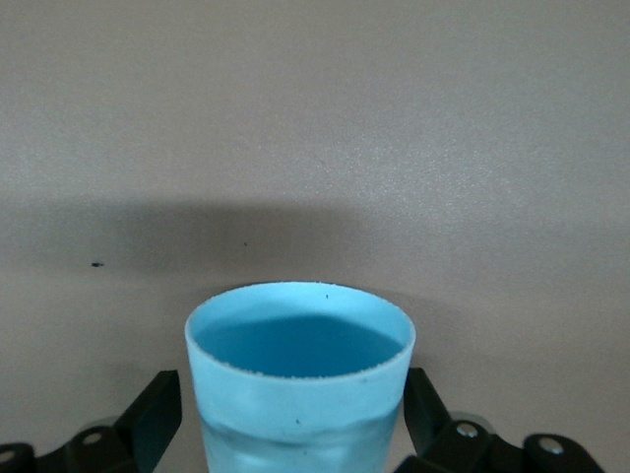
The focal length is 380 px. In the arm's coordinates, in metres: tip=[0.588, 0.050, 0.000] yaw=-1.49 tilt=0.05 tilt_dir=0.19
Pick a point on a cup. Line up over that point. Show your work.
Cup: pixel (300, 364)
Where the gripper would land: (292, 376)
Offset right in the picture ≈ 0.003 m
Offset up in the picture ≈ 0.006 m
Picture right, in the arm's axes = (cos(yaw), sin(yaw)) = (cos(-1.49), sin(-1.49)) = (0.081, -0.997)
Picture up, in the arm's axes = (-sin(yaw), cos(yaw)) = (0.997, 0.081)
Move = offset right * picture right + offset up * picture up = 0.003 * (0.081, -0.997) + 0.006 * (0.997, 0.081) = (0.006, -0.003) m
New position = tip + move = (0.588, 0.050) + (0.006, -0.003) = (0.594, 0.047) m
Distance to move = sqrt(0.006^2 + (-0.003)^2) = 0.007 m
Lined up already (within 0.02 m)? 0.007 < 0.02, so yes
